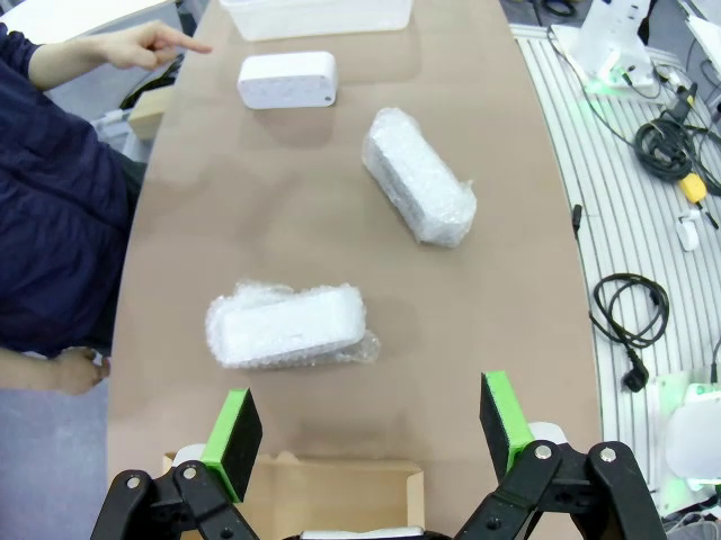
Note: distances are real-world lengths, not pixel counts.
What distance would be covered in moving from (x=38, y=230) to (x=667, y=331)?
3.226ft

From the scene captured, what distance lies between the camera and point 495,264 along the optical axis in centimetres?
47.3

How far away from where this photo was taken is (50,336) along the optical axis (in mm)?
514

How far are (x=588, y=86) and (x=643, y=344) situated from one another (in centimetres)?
55.5

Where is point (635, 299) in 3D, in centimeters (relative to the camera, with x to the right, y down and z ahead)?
(45.5, 3.9, 58.1)

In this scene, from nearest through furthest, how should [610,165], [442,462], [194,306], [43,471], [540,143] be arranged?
[442,462]
[194,306]
[540,143]
[610,165]
[43,471]

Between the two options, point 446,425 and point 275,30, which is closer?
point 446,425

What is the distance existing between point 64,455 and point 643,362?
2.006 m

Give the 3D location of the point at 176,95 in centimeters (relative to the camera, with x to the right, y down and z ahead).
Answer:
(-31.8, -30.8, 59.8)

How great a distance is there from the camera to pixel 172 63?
6.168ft

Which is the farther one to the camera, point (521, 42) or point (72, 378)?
point (521, 42)

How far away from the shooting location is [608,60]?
67.2 cm

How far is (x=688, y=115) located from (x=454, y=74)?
651mm

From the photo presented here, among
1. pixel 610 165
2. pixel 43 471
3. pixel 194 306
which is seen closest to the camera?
pixel 194 306

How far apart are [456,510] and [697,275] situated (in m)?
0.621

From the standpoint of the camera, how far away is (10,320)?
16.98 inches

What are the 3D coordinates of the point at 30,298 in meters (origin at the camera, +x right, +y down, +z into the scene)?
(-0.477, 0.032, 0.448)

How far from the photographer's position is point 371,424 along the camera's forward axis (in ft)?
1.381

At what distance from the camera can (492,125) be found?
54.3 centimetres

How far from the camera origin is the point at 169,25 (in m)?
2.041

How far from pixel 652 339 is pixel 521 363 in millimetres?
295

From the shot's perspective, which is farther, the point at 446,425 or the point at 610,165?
the point at 610,165

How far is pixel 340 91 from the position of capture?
1.881 ft
